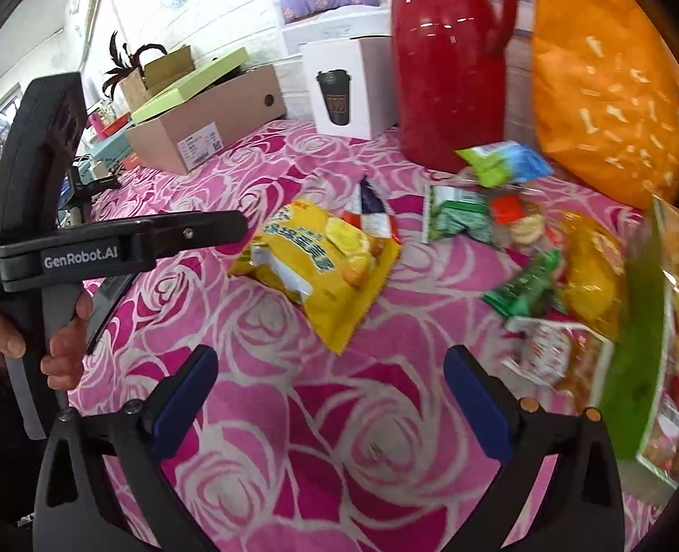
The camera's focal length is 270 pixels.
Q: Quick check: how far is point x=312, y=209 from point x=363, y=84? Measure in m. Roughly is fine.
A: 0.21 meters.
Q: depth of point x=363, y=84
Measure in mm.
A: 278 millimeters.
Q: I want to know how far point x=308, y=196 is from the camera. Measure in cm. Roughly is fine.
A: 27 centimeters.
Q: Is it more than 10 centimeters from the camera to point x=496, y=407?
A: No.
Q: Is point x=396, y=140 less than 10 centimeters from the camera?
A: No.
